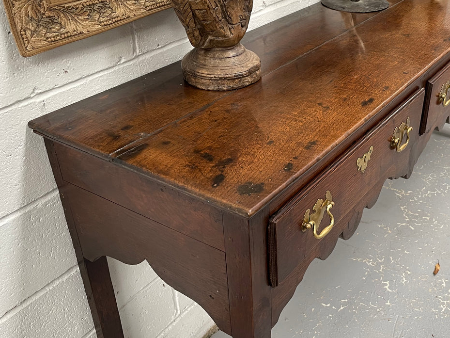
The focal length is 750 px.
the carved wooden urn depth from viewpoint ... 144 cm
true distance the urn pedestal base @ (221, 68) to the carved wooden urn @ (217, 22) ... 12 cm
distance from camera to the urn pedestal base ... 153 cm
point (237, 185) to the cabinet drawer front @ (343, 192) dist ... 28 cm
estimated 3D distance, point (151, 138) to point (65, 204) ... 28 cm
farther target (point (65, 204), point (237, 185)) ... point (65, 204)
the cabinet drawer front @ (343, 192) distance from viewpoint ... 146 cm
